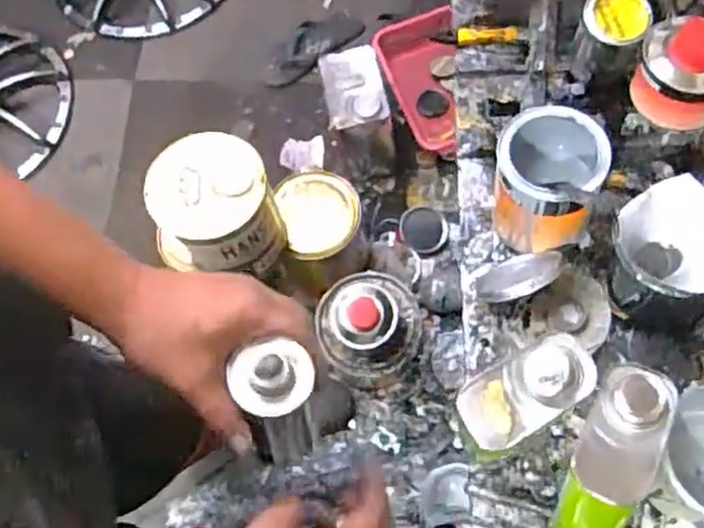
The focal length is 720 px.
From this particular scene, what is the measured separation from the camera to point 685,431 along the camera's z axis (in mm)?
644

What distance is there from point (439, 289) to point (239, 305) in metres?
0.933

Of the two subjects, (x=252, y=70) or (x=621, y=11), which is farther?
(x=252, y=70)

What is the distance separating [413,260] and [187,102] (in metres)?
0.664

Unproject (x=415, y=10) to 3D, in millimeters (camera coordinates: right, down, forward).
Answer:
(147, -588, 1641)

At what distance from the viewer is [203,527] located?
1297mm

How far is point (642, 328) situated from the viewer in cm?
73.5

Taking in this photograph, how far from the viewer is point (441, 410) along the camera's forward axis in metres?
1.331

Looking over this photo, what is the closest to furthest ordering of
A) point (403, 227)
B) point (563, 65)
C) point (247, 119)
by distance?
point (563, 65)
point (403, 227)
point (247, 119)

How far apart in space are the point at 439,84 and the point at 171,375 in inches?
47.96

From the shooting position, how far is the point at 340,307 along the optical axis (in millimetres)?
1108

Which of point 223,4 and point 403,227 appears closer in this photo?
point 403,227

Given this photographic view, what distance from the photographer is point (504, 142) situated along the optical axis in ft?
2.348

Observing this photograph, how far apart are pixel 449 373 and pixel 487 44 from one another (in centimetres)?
66.9

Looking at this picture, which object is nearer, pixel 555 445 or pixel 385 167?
pixel 555 445

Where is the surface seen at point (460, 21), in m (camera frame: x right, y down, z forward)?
(0.145, -0.325, 0.941)

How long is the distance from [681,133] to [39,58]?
4.808 ft

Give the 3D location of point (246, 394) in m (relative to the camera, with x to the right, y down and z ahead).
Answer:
(-0.067, 0.084, 0.474)

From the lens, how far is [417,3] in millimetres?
1640

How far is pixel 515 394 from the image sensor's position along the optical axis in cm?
57.5

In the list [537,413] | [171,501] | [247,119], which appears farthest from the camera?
[247,119]

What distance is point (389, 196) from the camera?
151.2 cm

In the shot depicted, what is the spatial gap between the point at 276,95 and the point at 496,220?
950 millimetres
